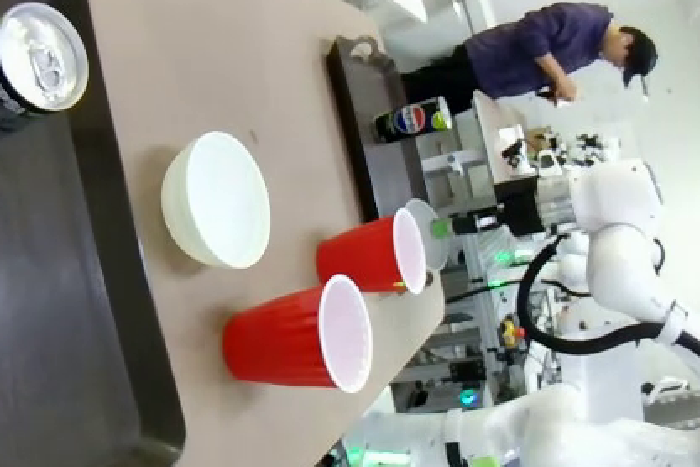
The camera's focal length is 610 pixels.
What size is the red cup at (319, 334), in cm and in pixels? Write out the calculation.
True span ≈ 12.9 cm
Edges: (224, 334), (371, 334)
Span in pixels = 371 - 224 = 147 px
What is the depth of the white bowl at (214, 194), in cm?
48.8
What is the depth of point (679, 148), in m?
3.388
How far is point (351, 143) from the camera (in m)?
0.845
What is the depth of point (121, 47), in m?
0.466
